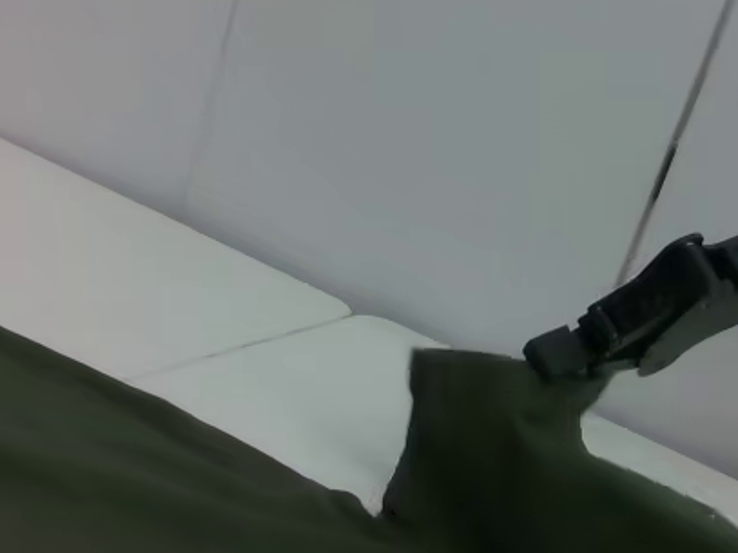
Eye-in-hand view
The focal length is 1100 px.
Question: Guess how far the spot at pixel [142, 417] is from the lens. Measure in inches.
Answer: The spot at pixel [142, 417] sits about 22.1 in away.

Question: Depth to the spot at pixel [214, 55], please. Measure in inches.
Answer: I'd say 37.2 in.

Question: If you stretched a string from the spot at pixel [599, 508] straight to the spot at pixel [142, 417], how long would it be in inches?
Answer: Around 9.1 in.

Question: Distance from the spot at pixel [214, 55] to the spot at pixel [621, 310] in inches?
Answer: approx 21.2 in

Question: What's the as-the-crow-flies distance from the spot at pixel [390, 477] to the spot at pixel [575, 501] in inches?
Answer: Around 5.9 in.

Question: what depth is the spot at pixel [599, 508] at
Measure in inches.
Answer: The spot at pixel [599, 508] sits about 18.7 in away.

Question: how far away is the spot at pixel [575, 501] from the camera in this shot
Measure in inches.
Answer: The camera is 18.9 in from the spot at pixel [575, 501].

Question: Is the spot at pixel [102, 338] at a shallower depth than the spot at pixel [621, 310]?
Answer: no

